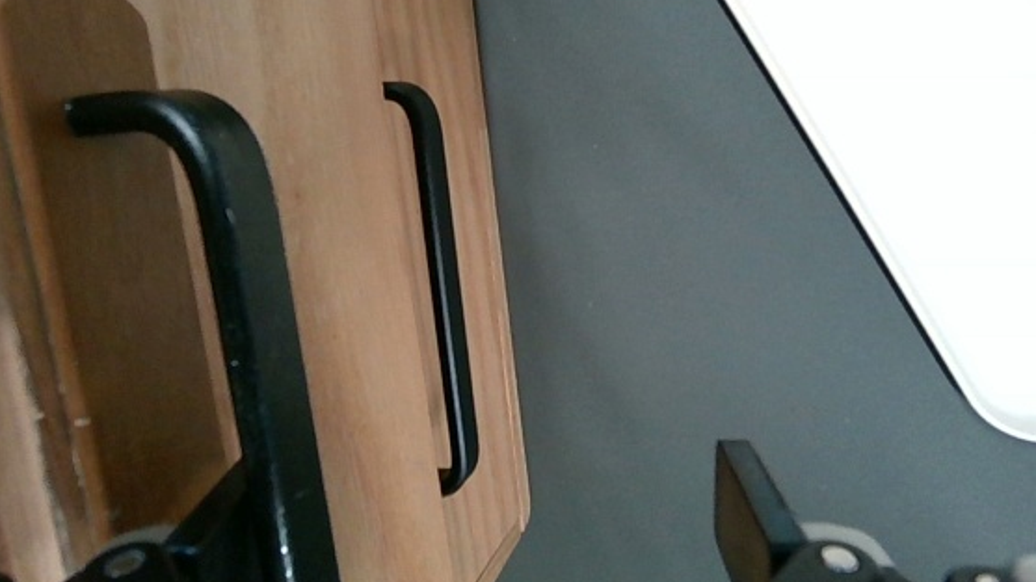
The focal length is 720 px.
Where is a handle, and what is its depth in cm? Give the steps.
Pixel: (413, 101)
Edges: (409, 84), (466, 480)
Apparent size = sqrt((466 - 409)^2 + (480 - 84)^2) = 400 px
Physical size ≈ 15.8 cm
Depth = focal length * physical size / apparent size = 720 * 15.8 / 400 = 28.4 cm
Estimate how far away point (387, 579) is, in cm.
21.2
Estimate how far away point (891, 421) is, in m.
0.355
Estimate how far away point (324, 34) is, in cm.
21.6
